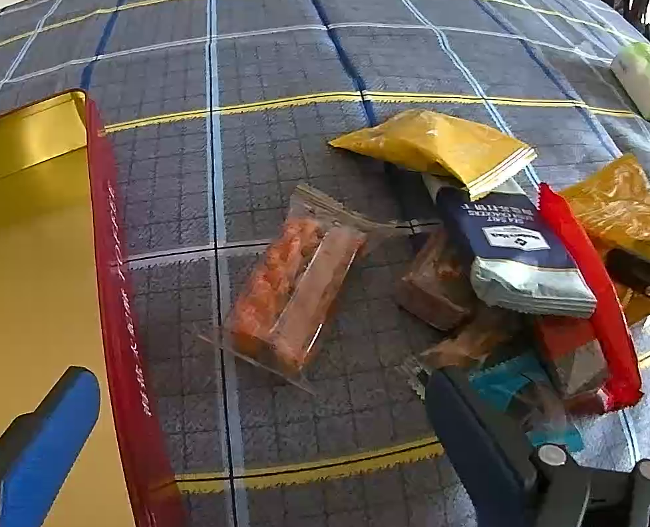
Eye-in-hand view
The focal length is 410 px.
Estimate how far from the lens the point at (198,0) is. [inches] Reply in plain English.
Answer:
From where the picture was taken, the point at (198,0) is about 13.4 inches away.
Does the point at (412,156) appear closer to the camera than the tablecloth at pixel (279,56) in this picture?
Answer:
yes
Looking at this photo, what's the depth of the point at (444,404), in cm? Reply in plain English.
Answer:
The range from the camera to the point at (444,404) is 9.5 centimetres.
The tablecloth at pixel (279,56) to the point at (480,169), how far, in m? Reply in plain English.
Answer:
Straight-line distance, the tablecloth at pixel (279,56) to the point at (480,169): 0.188 metres.
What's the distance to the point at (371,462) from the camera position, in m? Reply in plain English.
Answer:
From the lens, the point at (371,462) is about 0.154 metres away.
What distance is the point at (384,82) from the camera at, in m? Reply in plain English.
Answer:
In camera coordinates, the point at (384,82) has a depth of 0.279 metres.
